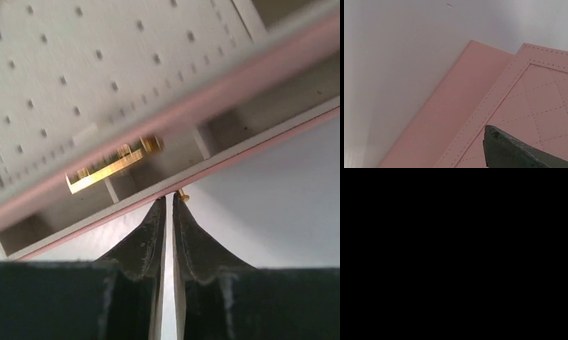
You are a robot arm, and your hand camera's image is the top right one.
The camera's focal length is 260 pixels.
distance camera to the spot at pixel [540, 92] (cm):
23.1
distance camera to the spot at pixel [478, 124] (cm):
24.2
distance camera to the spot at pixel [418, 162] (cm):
27.3
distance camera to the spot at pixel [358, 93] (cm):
22.9
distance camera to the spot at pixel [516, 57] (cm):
26.1
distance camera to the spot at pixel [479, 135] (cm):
23.6
